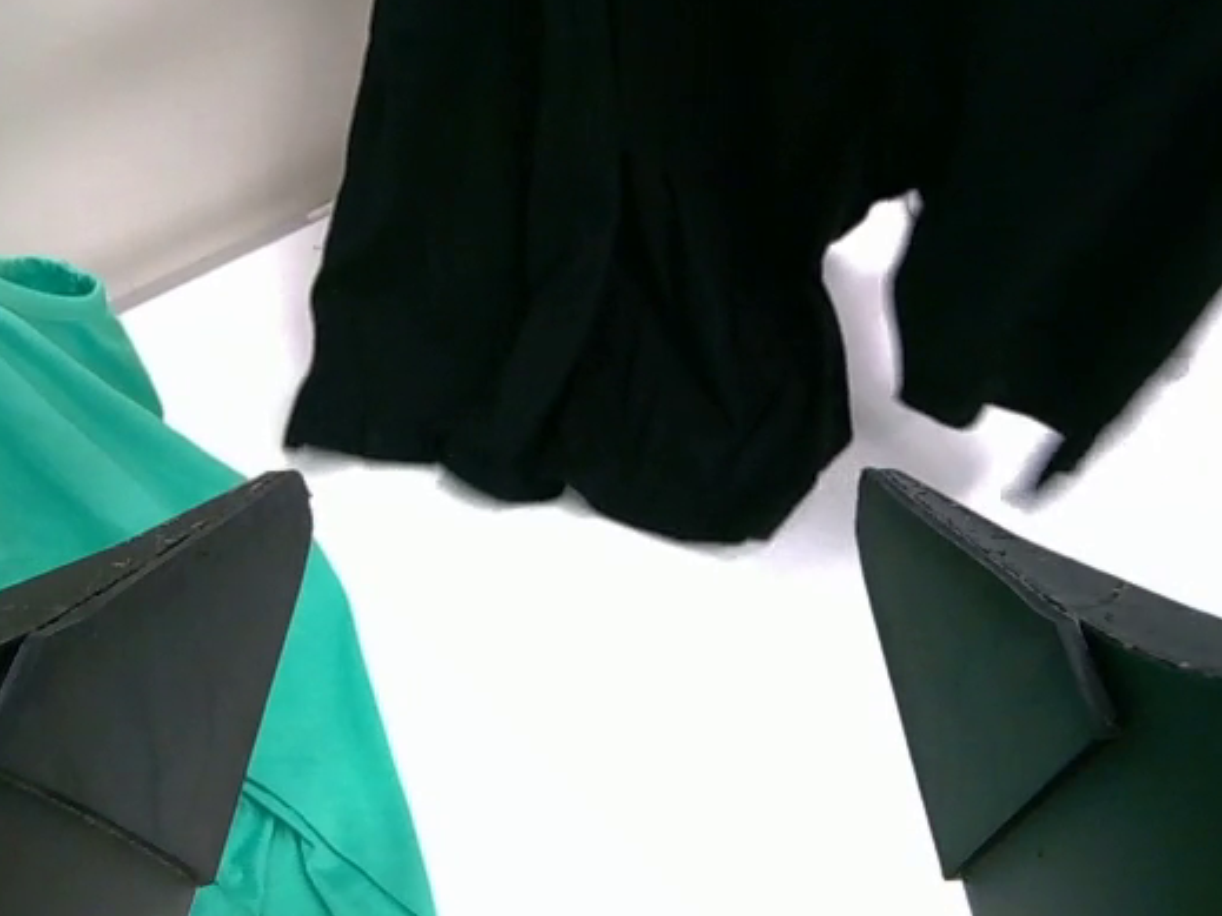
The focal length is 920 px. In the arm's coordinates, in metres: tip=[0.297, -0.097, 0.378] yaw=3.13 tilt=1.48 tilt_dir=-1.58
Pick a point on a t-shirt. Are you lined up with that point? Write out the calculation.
T-shirt: pixel (17, 448)
Going straight down, the gripper lands at: (627, 836)
Error right in the picture ~ -0.220 m
Error up in the picture ~ 0.101 m
Picture right, in the arm's axes = (cos(yaw), sin(yaw)) = (cos(3.13), sin(3.13)) = (-1.000, 0.012)
Picture up, in the arm's axes = (-sin(yaw), cos(yaw)) = (-0.012, -1.000)
Move = error right * picture right + error up * picture up = -0.220 * (-1.000, 0.012) + 0.101 * (-0.012, -1.000) = (0.219, -0.104) m
New position = tip + move = (0.297, -0.097) + (0.219, -0.104) = (0.516, -0.201) m
Distance to move = sqrt(0.219**2 + (-0.104)**2) = 0.242 m
Lined up (within 0.02 m)? 0.242 >= 0.02, so no
